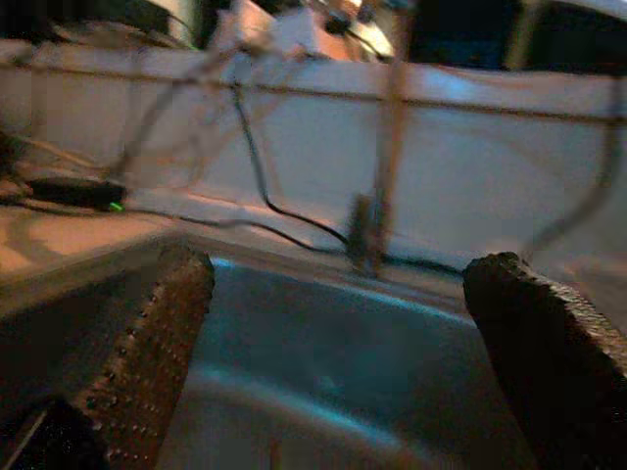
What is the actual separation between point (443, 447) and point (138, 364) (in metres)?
0.43

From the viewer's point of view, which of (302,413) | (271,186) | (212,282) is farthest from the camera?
(271,186)

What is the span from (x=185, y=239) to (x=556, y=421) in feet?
1.61

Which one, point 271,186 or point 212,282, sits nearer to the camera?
point 212,282

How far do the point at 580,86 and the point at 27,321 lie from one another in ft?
1.80

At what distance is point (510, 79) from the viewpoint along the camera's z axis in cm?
39.8

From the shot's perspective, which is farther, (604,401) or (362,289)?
(362,289)

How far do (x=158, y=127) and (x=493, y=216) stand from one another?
1.540 ft

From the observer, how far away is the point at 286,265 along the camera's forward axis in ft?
1.53

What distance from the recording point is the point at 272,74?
0.48m

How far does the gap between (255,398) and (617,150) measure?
469mm

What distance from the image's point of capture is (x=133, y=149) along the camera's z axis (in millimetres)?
601

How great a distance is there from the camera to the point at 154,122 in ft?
1.88

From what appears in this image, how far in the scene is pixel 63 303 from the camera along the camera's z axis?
0.36 metres

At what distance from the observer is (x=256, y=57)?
48.4cm

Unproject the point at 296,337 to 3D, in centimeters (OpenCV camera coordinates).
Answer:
(-2.0, 12.2, 45.7)

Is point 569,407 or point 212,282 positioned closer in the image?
point 569,407

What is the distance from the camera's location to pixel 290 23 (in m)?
0.45

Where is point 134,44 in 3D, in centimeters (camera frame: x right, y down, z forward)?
(-24.4, -25.6, 53.7)

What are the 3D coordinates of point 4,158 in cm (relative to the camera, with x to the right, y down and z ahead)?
(-54.2, -13.0, 69.1)

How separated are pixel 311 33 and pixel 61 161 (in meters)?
0.49

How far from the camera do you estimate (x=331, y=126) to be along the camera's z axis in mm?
487

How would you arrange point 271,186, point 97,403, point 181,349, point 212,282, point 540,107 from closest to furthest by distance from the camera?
point 97,403 < point 181,349 < point 212,282 < point 540,107 < point 271,186
